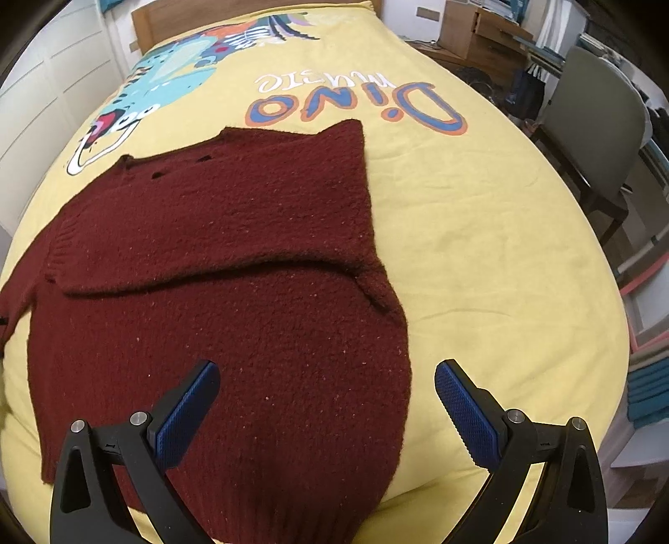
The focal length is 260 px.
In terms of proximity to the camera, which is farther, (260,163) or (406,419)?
(260,163)

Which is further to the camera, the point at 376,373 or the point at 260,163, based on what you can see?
the point at 260,163

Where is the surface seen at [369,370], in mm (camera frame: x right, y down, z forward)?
(28, 58, 168)

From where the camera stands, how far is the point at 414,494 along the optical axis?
0.450 ft

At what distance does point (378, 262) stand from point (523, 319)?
15.0cm

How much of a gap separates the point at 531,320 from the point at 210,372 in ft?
0.845

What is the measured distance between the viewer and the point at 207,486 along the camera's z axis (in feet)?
0.438

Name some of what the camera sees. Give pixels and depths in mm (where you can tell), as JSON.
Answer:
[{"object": "grey chair", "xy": [598, 138]}, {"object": "sweater", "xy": [234, 301], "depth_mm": 191}, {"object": "cluttered desk", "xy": [480, 37]}, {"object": "bed cover", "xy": [480, 234], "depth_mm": 223}]

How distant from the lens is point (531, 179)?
0.271 meters

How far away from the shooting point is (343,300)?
19.1 centimetres

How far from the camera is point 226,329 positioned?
0.182 meters

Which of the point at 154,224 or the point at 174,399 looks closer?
the point at 174,399

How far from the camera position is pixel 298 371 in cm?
17.0

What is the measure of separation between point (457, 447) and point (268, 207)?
10.24 inches

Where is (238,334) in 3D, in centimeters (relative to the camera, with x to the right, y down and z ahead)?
(-6.7, 3.6, 18.1)

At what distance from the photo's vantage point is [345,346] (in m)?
0.176

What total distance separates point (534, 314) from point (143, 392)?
360 mm

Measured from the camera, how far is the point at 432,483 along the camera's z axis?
140mm
